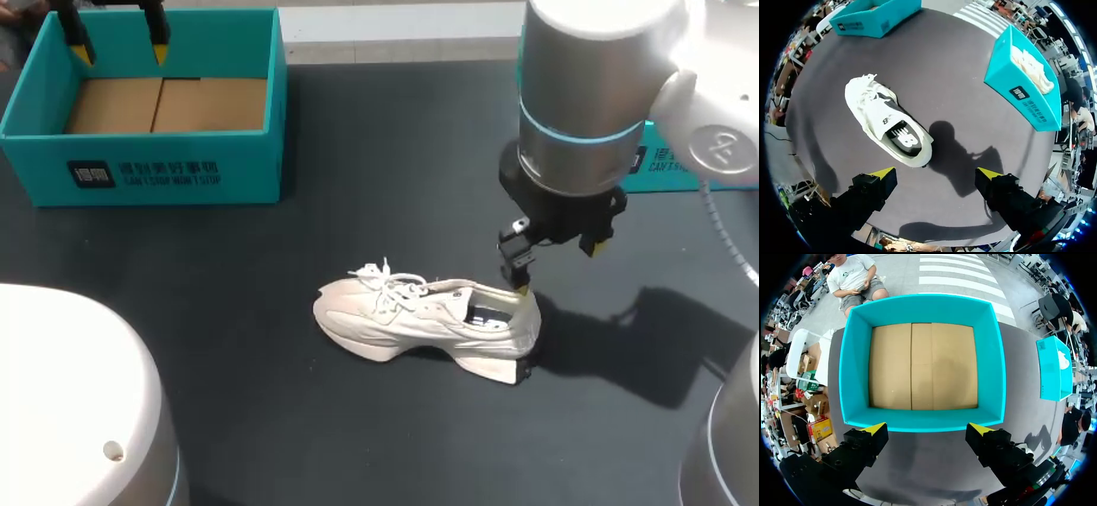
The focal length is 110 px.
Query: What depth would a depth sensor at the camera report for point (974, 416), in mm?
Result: 254 mm
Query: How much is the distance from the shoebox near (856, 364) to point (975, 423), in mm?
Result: 333 mm
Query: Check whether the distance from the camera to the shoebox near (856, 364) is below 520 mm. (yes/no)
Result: yes
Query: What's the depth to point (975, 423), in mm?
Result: 208 mm
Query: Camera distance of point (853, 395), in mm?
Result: 246 mm
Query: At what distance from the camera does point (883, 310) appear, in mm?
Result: 241 mm
